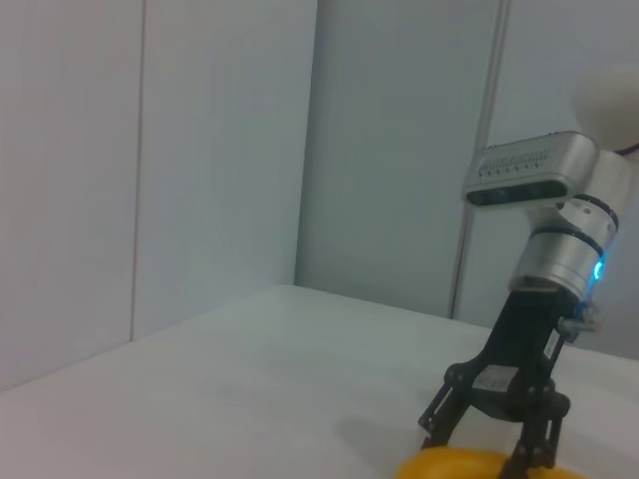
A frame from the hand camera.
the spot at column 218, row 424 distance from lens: 52.3cm
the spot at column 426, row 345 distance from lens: 77.5cm
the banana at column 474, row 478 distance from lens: 41.5cm
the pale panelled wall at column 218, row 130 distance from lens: 75.1cm
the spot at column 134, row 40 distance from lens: 60.4cm
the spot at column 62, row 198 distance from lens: 55.3cm
